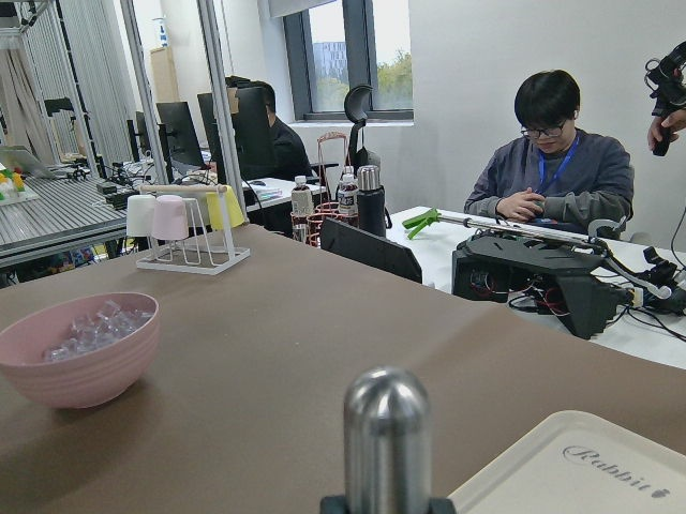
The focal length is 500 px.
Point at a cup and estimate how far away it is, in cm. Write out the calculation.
Position in the image: (169, 225)
Endpoints: (169, 195), (169, 240)
Size in pixels = 240 − 195 = 45 px
Real size ≈ 9.5 cm
Distance = focal length × real size / size in pixels = 500 × 9.5 / 45 = 105.6 cm
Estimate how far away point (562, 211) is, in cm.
152.5
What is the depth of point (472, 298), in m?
1.019
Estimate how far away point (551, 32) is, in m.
2.369
